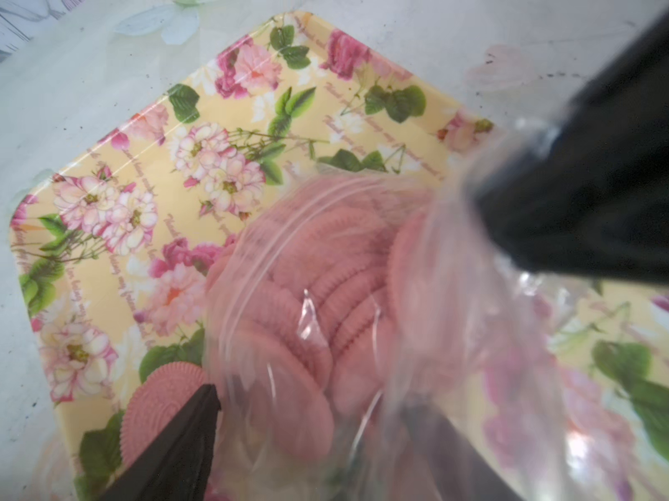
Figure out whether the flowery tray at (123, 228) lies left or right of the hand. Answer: Left.
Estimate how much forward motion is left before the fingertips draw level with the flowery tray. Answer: 0.082 m.
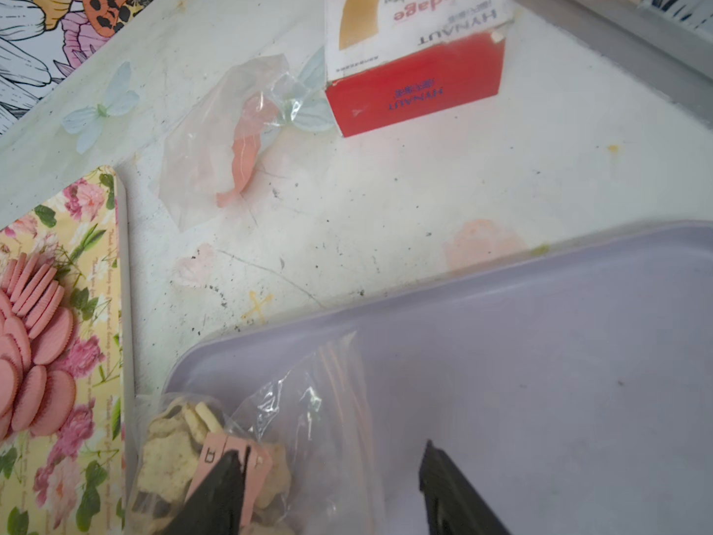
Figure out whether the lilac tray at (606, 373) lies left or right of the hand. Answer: Right.
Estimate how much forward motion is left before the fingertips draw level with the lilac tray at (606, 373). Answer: 0.051 m.
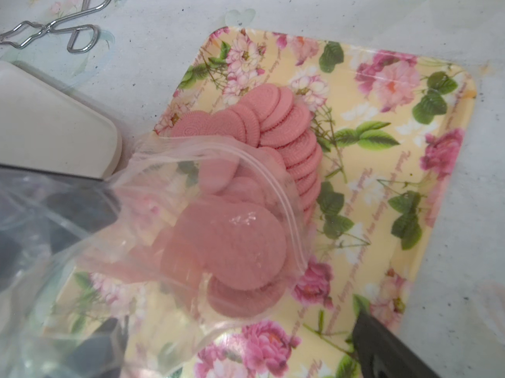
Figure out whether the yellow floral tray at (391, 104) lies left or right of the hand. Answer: Right.
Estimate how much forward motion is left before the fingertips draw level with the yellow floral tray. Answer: 0.130 m.
